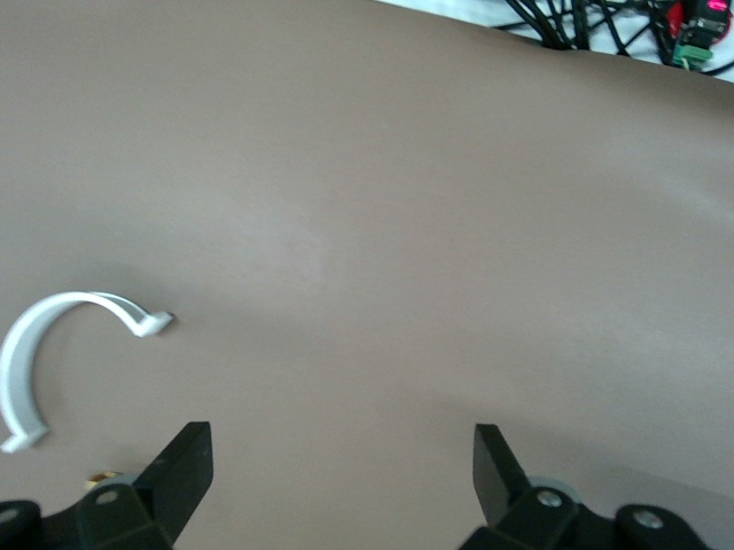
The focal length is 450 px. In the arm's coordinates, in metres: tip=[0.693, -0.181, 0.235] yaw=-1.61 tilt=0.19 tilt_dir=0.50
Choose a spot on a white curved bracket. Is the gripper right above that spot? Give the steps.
White curved bracket: at (18, 409)
Going straight down, the gripper lands at: (386, 366)
Offset right in the picture ≈ -0.355 m
Offset up in the picture ≈ -0.039 m
Picture right, in the arm's axes = (cos(yaw), sin(yaw)) = (cos(-1.61), sin(-1.61)) = (-0.039, -0.999)
Picture up, in the arm's axes = (-sin(yaw), cos(yaw)) = (0.999, -0.039)
Move = offset right × picture right + offset up × picture up = -0.355 × (-0.039, -0.999) + (-0.039) × (0.999, -0.039) = (-0.025, 0.356) m
Goal = tip + move = (0.693, -0.181) + (-0.025, 0.356) = (0.668, 0.175) m
Length of the move = √((-0.025)² + 0.356²) = 0.357 m
Lined up (within 0.02 m)? 0.357 ≥ 0.02, so no
